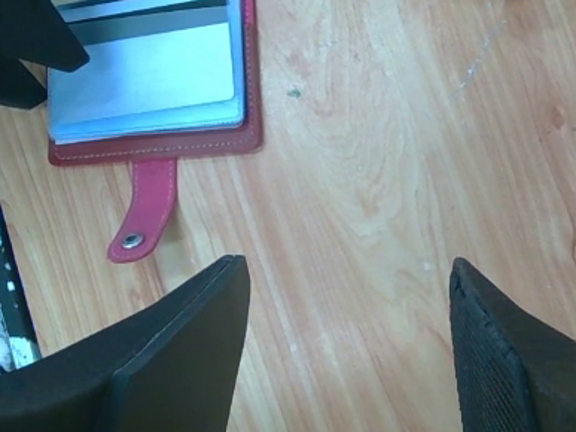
Tell me the distance between the surface at 110,72 and the surface at 209,179. Approx. 0.067 meters
how far is it the surface at 442,399 to the surface at 76,262 Approx. 0.181 meters
Give me the range from the camera to the surface at 76,262. Approx. 0.318 meters
What's the camera depth reading for the surface at 420,75? Approx. 0.279 meters
Straight-line distance, the surface at 420,75 to the surface at 51,110? Approx. 0.172 meters
